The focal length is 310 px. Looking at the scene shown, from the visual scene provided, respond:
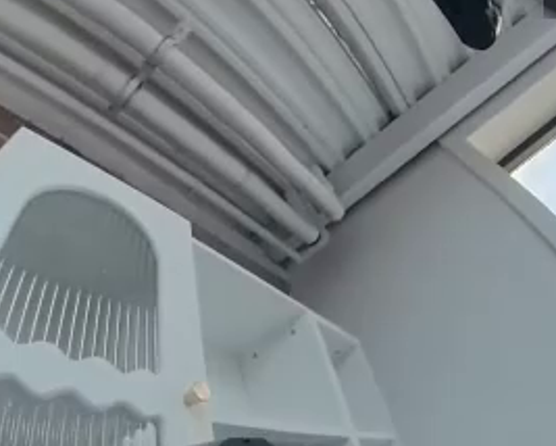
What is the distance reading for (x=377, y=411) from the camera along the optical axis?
767mm

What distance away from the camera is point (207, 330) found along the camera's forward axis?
0.693m

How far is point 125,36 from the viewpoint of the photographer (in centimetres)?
79.5

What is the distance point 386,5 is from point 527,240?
1.135 m

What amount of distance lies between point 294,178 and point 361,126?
0.640 metres

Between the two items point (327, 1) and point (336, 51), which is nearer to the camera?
point (327, 1)

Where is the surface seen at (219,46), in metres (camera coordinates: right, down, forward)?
(-0.221, -0.728, 1.232)

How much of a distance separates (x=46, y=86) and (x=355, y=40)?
4.019 ft

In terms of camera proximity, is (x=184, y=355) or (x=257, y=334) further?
(x=257, y=334)

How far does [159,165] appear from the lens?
3.477 ft

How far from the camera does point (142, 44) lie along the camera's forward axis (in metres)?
0.819

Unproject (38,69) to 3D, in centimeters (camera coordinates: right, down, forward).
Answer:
(-70.6, -50.5, 78.7)

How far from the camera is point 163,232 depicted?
44.5 centimetres

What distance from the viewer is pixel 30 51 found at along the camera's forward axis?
2.422 ft

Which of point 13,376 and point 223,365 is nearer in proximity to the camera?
point 13,376

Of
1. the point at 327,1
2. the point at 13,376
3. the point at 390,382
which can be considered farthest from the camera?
the point at 327,1

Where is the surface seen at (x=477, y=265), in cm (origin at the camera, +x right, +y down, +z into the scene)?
(77.2, 13.9, 112.2)

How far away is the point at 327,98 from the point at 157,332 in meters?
1.448

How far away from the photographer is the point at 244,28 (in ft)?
4.017

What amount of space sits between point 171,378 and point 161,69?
0.902 metres

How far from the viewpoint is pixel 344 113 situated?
1.569 metres

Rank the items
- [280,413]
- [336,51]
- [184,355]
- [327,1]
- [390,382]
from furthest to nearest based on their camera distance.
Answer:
[336,51] → [327,1] → [390,382] → [280,413] → [184,355]

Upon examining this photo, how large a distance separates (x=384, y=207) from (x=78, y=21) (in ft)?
4.920
